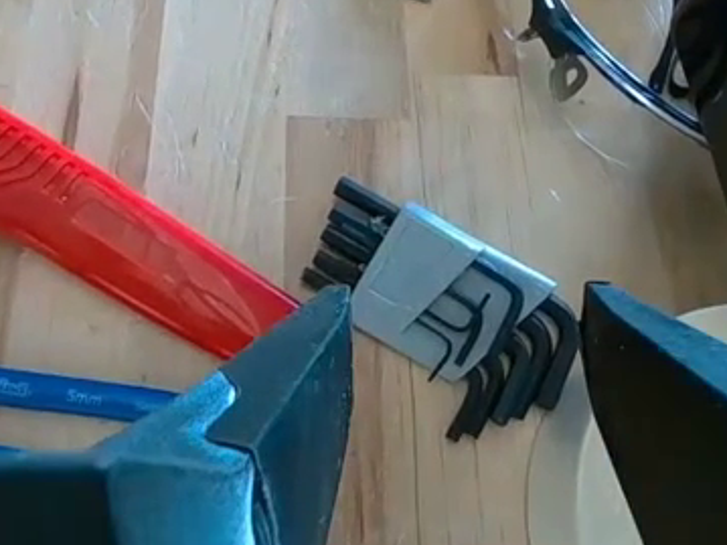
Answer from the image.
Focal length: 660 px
How far should the hand move laterally to line up with the red-handled cutter seen at (65, 221) in metres? Roughly is fine.
0.11 m to the left

How far does the camera sit from the red-handled cutter seen at (65, 221) in metres? Roughly is fine.
0.19 m

